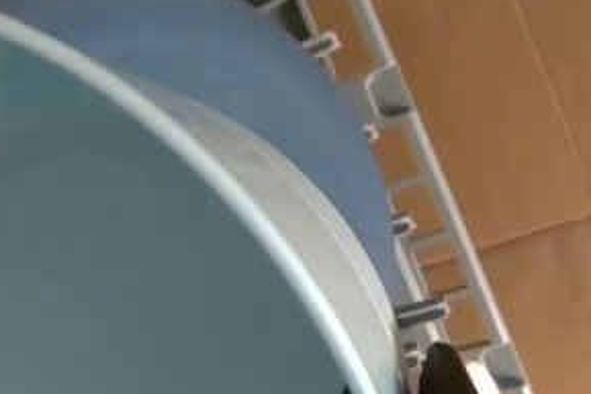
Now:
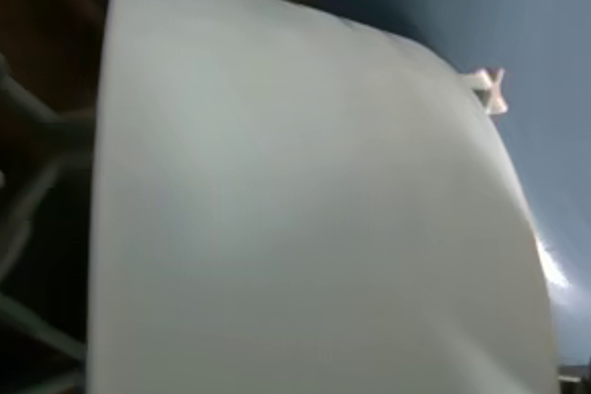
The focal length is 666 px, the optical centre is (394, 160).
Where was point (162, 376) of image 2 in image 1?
moved
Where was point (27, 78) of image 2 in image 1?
out of view
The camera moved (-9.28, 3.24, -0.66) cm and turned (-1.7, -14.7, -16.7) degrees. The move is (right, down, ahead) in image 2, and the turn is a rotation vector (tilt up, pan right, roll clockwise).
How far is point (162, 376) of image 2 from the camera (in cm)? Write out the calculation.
Same point in image 1: it moved, so can't triangulate
Depth by eye ~ 5.7 cm
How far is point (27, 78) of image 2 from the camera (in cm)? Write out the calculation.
Same point in image 1: out of view, so can't triangulate
Depth by eye ~ 15.3 cm
